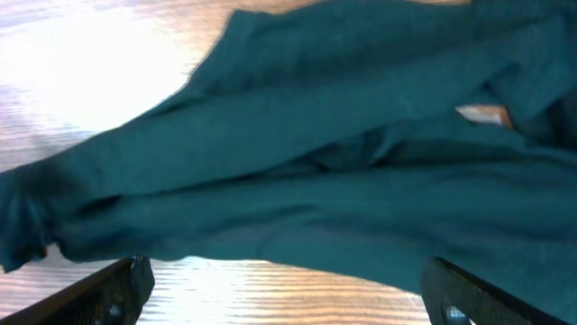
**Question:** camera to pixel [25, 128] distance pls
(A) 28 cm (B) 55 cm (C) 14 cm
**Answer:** A

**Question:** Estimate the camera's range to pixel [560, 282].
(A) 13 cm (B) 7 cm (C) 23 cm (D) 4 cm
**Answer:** C

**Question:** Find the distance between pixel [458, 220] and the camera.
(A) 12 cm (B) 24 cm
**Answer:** B

